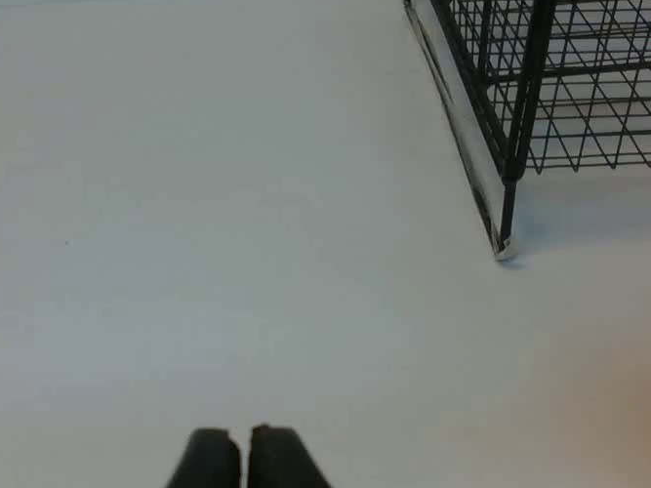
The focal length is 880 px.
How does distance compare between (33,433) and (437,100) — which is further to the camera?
(437,100)

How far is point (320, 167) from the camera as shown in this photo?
0.432 m

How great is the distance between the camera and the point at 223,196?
416 mm

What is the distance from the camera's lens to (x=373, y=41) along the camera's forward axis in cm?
52.9

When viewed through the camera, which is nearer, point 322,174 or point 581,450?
point 581,450

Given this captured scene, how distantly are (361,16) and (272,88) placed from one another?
0.098 meters

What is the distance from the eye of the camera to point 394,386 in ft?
1.062

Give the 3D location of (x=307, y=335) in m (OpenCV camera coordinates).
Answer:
(-0.007, 0.036, 0.345)

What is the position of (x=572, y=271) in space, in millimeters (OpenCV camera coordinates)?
(99, 12, 371)

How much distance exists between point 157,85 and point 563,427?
29.9 cm

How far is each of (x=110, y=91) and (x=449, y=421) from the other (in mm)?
286

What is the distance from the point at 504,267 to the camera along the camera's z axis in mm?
373

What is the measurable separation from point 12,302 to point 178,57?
0.214 metres

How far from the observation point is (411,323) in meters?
0.349

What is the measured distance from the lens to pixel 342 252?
383 millimetres

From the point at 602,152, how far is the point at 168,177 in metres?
0.203

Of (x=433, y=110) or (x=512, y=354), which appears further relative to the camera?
(x=433, y=110)

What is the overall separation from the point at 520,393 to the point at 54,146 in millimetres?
268

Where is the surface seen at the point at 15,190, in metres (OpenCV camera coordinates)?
(-0.152, -0.026, 0.421)

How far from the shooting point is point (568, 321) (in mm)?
349

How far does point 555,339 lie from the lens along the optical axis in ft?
1.120
